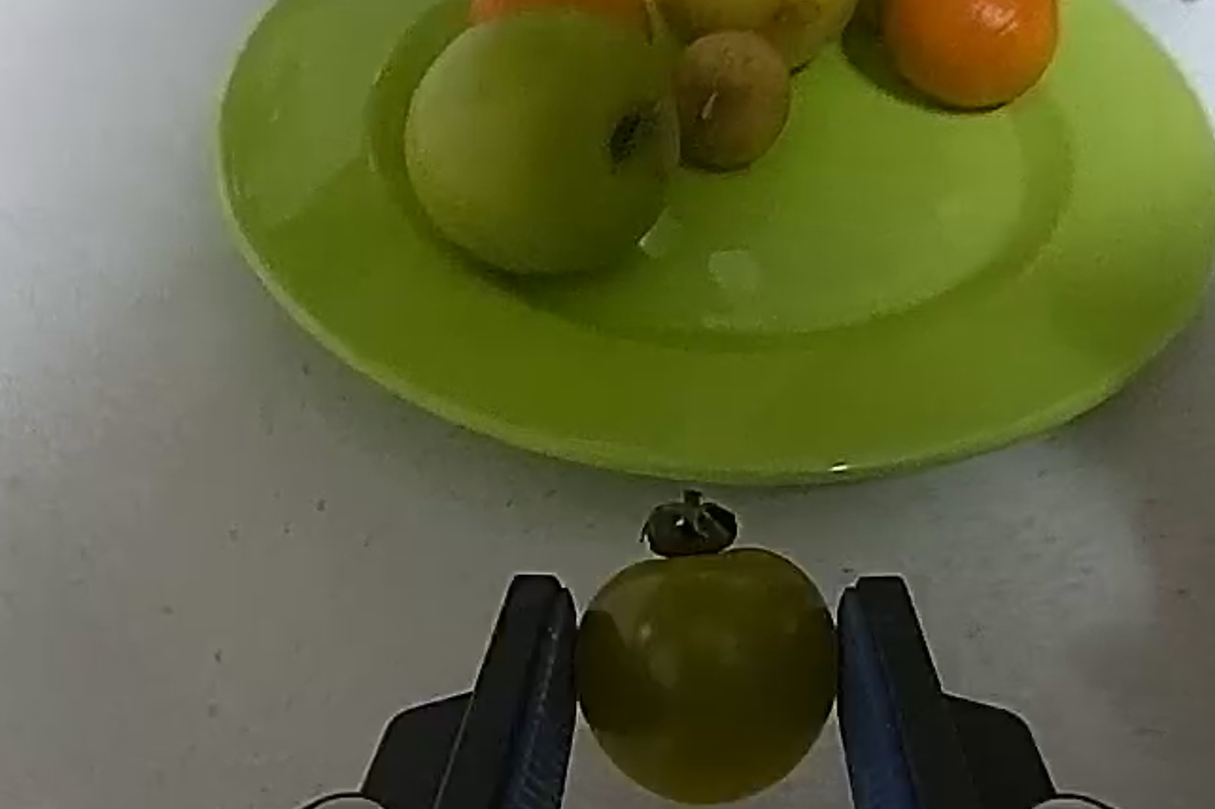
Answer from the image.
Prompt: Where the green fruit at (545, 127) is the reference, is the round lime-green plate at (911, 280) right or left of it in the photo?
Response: right

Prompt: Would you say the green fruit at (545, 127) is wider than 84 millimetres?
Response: no

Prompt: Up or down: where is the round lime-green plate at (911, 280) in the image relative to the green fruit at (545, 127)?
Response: down

